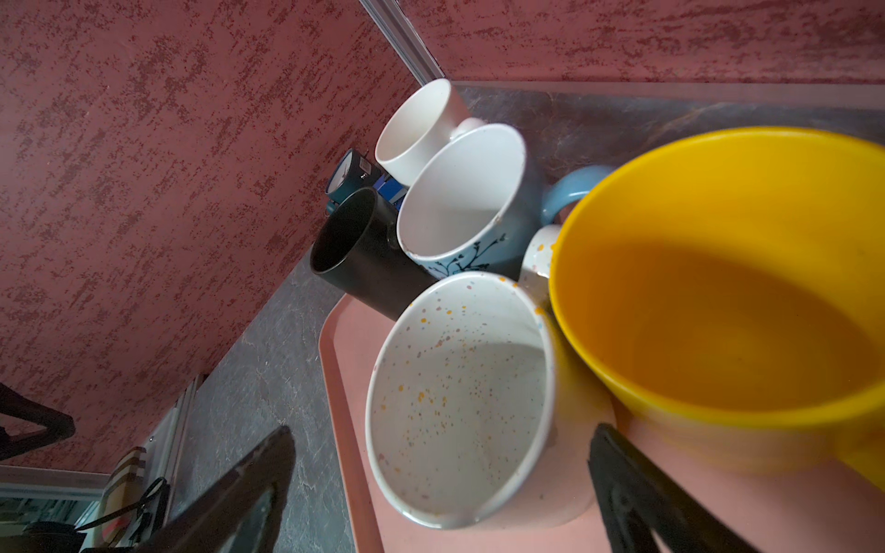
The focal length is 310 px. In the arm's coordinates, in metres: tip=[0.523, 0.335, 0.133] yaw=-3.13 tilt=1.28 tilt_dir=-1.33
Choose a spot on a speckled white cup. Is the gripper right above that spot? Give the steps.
Speckled white cup: pixel (459, 438)
Going straight down, the gripper lands at: (563, 495)
Offset right in the picture ≈ -0.038 m
Offset up in the picture ≈ 0.023 m
Picture right, in the arm's axes = (cos(yaw), sin(yaw)) = (cos(-3.13), sin(-3.13)) = (-1.000, -0.012)
Picture up, in the arm's axes = (-sin(yaw), cos(yaw)) = (0.012, -1.000)
Move = offset right · picture right + offset up · picture up = -0.038 · (-1.000, -0.012) + 0.023 · (0.012, -1.000) = (0.038, -0.023) m
Goal = tip + move = (0.523, 0.335) + (0.038, -0.023) = (0.561, 0.312) m
Length of the move = √(0.038² + (-0.023)²) = 0.044 m
Lined up (within 0.02 m)? 0.044 ≥ 0.02, so no
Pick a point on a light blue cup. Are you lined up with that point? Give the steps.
Light blue cup: pixel (477, 204)
Going straight down, the gripper lands at: (563, 495)
Offset right in the picture ≈ 0.008 m (measured parallel to the ground, though from here the point appears left of the landing spot)
Offset up in the picture ≈ 0.145 m
Picture right, in the arm's axes = (cos(yaw), sin(yaw)) = (cos(-3.13), sin(-3.13)) = (-1.000, -0.012)
Picture up, in the arm's axes = (-sin(yaw), cos(yaw)) = (0.012, -1.000)
Move = offset right · picture right + offset up · picture up = 0.008 · (-1.000, -0.012) + 0.145 · (0.012, -1.000) = (-0.006, -0.145) m
Goal = tip + move = (0.523, 0.335) + (-0.006, -0.145) = (0.517, 0.190) m
Length of the move = √((-0.006)² + (-0.145)²) = 0.145 m
Lined up (within 0.02 m)? 0.145 ≥ 0.02, so no
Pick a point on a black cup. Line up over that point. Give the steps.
Black cup: pixel (357, 258)
Going straight down, the gripper lands at: (563, 495)
Offset right in the picture ≈ -0.081 m
Offset up in the picture ≈ 0.133 m
Picture right, in the arm's axes = (cos(yaw), sin(yaw)) = (cos(-3.13), sin(-3.13)) = (-1.000, -0.012)
Picture up, in the arm's axes = (-sin(yaw), cos(yaw)) = (0.012, -1.000)
Move = offset right · picture right + offset up · picture up = -0.081 · (-1.000, -0.012) + 0.133 · (0.012, -1.000) = (0.083, -0.132) m
Goal = tip + move = (0.523, 0.335) + (0.083, -0.132) = (0.606, 0.203) m
Length of the move = √(0.083² + (-0.132)²) = 0.156 m
Lined up to begin with (within 0.02 m)? 0.156 ≥ 0.02, so no
